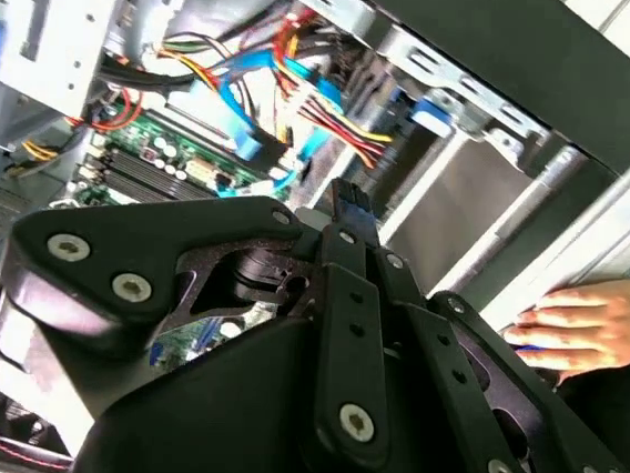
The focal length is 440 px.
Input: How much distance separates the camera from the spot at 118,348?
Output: 0.068 m
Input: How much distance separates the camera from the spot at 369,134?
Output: 0.201 m
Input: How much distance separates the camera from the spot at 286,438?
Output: 0.066 m
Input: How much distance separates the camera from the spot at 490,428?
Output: 0.077 m
